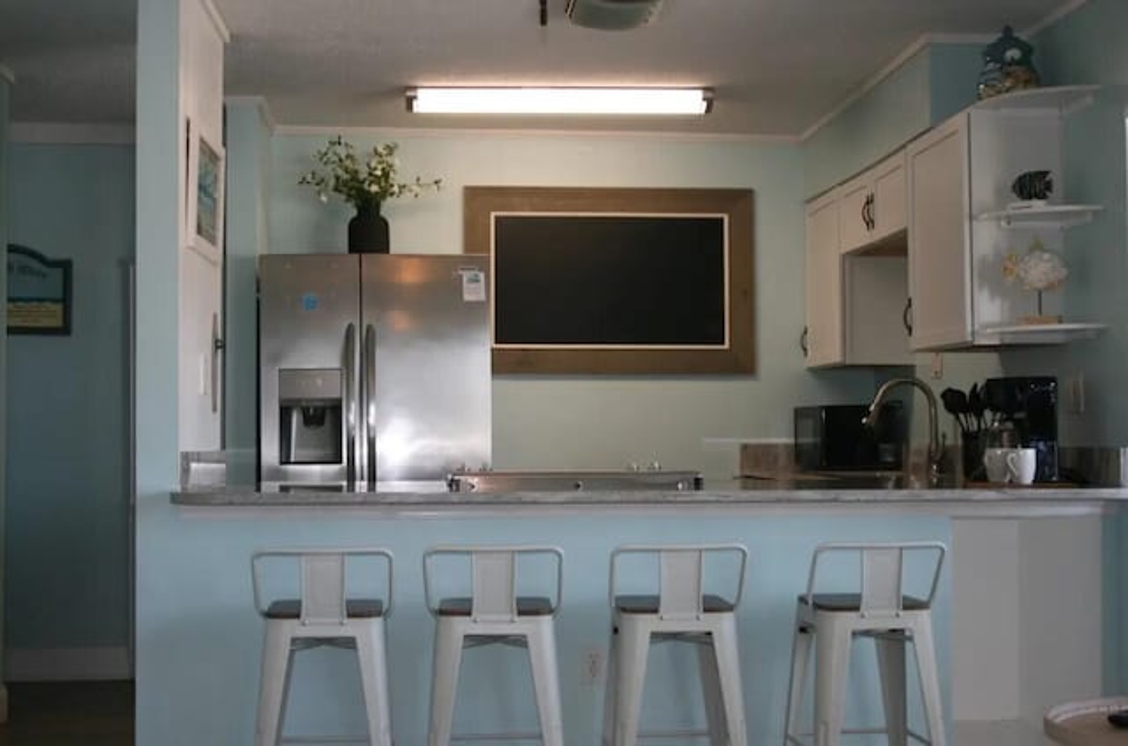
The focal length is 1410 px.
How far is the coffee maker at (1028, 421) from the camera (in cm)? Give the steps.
Edge pixels: (1037, 376), (1037, 482)
True span ≈ 33.5 cm
Span in the image = 482 - 376 = 106 px
Depth = focal length × true span / span in the image = 1410 × 33.5 / 106 = 445.6 cm
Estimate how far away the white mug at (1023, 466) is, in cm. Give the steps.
Edge pixels: (1021, 447), (1021, 485)
True span ≈ 11.5 cm
Span in the image = 485 - 447 = 38 px
Depth = focal length × true span / span in the image = 1410 × 11.5 / 38 = 426.7 cm
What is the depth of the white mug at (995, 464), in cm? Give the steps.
Edge pixels: (997, 447), (997, 485)
True span ≈ 11.5 cm
Span in the image = 485 - 447 = 38 px
Depth = focal length × true span / span in the image = 1410 × 11.5 / 38 = 426.7 cm
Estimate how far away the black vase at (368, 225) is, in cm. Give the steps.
Edge pixels: (368, 203), (368, 253)
True span ≈ 20.9 cm
Span in the image = 253 - 203 = 50 px
Depth = focal length × true span / span in the image = 1410 × 20.9 / 50 = 589.4 cm
